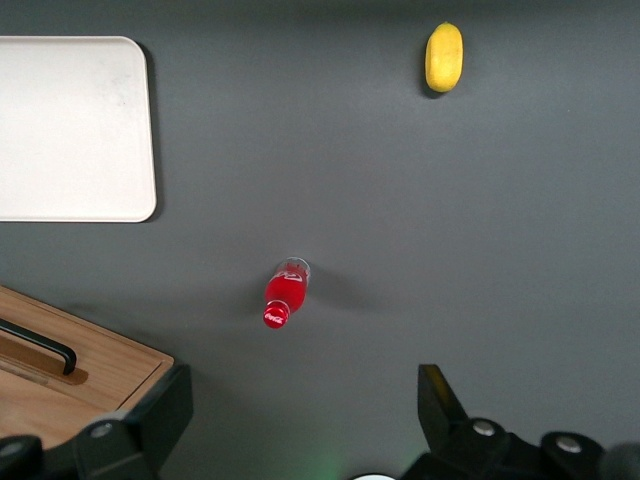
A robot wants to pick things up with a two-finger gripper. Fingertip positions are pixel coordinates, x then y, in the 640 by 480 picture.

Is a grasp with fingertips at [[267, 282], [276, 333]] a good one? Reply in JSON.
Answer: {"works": true}

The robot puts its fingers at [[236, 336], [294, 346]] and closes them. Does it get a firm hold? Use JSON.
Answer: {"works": false, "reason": "misses"}

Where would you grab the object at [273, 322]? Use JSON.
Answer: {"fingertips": [[260, 294], [300, 314]]}

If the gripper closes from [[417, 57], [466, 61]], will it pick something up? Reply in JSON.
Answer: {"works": true}

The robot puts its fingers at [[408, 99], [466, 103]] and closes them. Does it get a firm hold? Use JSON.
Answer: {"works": false, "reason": "misses"}

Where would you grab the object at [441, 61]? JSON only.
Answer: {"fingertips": [[418, 59], [465, 58]]}

